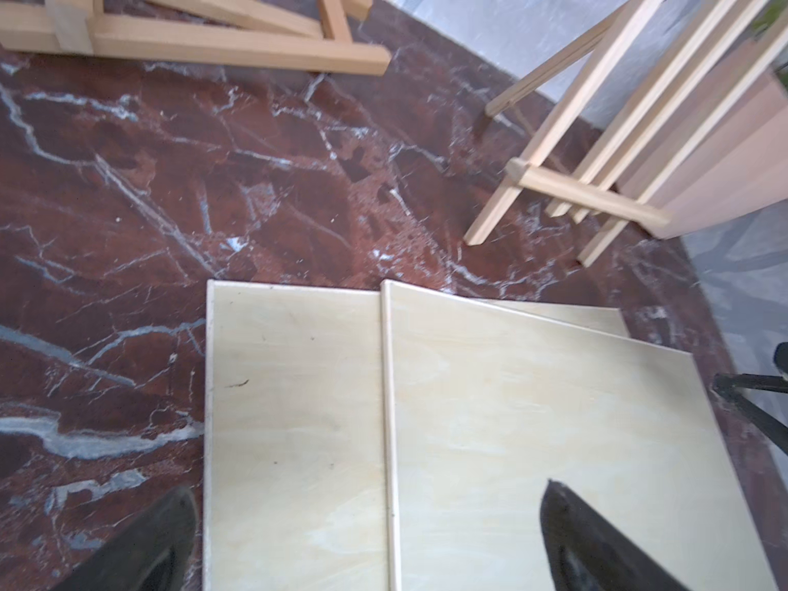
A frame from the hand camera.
<question>so is the smaller easel seen at x=67, y=27 left of the tool tip or what
Options: No | Yes</question>
<answer>Yes</answer>
<question>Looking down the gripper's axis, how far ahead of the tips is the smaller easel seen at x=67, y=27?
Options: 1.8 in | 3.5 in | 6.9 in</question>
<answer>6.9 in</answer>
